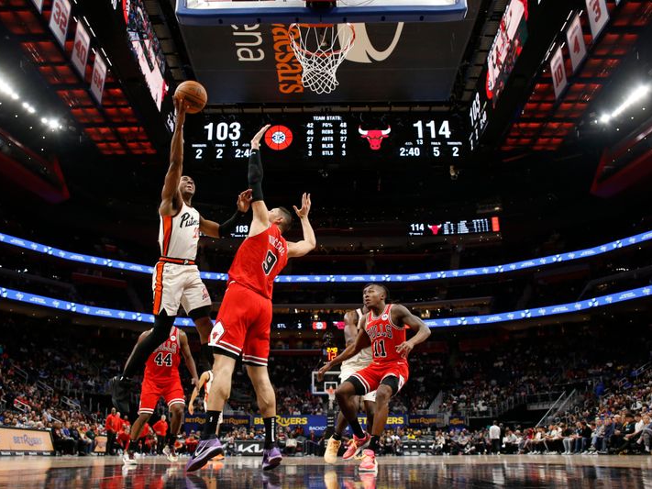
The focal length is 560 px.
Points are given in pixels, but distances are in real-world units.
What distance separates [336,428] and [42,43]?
1344 cm

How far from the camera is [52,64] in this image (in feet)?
52.1

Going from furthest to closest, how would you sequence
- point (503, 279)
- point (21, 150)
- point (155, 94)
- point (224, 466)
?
point (503, 279) > point (21, 150) > point (155, 94) > point (224, 466)

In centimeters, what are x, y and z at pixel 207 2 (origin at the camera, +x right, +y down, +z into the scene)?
(-154, -314, 727)

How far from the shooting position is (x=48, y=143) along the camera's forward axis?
2812 centimetres

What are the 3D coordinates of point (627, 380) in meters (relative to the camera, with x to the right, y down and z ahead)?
(12.81, 5.77, 24.06)

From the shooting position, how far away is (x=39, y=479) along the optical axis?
3522 millimetres

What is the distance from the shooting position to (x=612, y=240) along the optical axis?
30.5 metres

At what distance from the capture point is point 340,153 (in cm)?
1884

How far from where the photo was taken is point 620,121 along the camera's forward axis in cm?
2601

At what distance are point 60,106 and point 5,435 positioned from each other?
15286 millimetres

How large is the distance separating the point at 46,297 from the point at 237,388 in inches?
451

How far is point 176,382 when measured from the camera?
25.6 feet

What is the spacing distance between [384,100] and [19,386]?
59.4 feet

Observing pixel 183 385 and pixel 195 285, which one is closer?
pixel 195 285

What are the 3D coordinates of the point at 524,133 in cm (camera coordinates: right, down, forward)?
(745, -418, 2126)

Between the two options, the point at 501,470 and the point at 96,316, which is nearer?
the point at 501,470

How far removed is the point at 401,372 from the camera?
20.0ft

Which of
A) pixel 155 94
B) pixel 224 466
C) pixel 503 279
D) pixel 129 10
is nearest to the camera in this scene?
pixel 224 466

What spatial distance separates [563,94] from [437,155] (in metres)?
4.32

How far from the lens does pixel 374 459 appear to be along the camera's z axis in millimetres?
5120

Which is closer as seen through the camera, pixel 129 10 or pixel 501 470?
pixel 501 470

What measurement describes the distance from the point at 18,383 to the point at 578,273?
3012 centimetres
